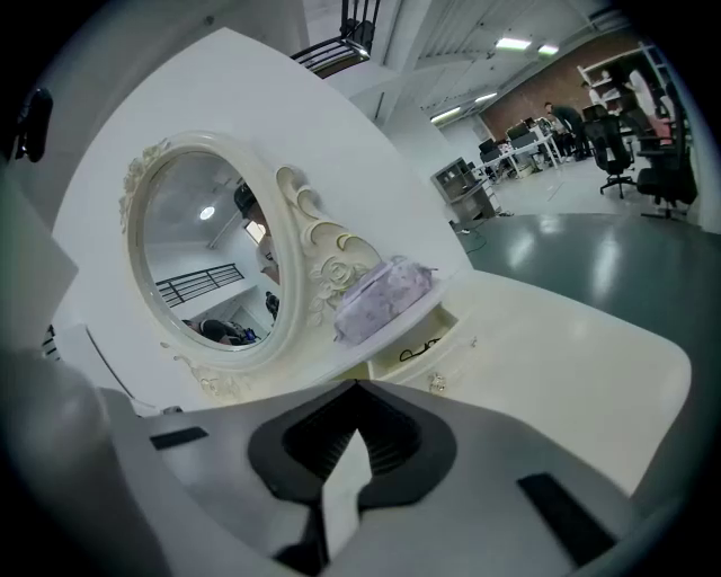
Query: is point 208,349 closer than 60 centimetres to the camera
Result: yes
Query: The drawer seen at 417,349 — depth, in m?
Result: around 0.262 metres
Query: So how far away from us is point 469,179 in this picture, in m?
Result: around 2.684 metres
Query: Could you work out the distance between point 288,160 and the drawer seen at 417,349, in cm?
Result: around 43.1 centimetres
